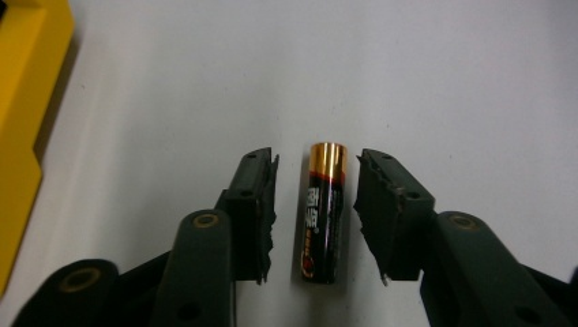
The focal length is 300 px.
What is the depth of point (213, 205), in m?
0.117
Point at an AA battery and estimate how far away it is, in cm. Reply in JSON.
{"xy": [323, 210], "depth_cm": 10.4}
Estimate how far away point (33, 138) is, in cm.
11.6
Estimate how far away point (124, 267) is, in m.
0.112
